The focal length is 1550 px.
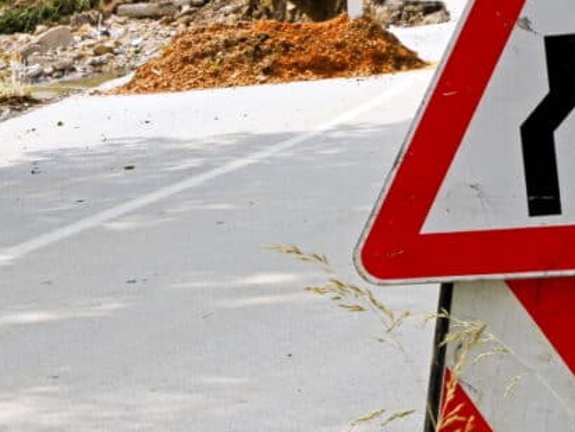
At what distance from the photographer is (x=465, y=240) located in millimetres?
3020

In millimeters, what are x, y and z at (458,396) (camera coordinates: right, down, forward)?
(346, 363, 3158)

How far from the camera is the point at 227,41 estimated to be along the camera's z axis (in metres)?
14.1

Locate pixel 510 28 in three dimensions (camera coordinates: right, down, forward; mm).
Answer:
(428, -360, 2962)

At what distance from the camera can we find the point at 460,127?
300cm

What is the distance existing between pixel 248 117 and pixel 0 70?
27.7 feet

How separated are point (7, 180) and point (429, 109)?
6562mm

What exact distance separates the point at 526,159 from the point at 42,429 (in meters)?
2.14

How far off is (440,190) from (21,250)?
4411 millimetres

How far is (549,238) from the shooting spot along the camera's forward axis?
2992 mm

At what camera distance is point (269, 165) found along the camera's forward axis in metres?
9.07

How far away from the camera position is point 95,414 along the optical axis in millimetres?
4738

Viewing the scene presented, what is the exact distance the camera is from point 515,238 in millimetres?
3004

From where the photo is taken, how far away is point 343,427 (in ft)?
15.0

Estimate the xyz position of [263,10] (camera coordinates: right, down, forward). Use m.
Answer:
(-0.34, -2.94, 22.08)

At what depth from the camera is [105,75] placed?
18.7 meters
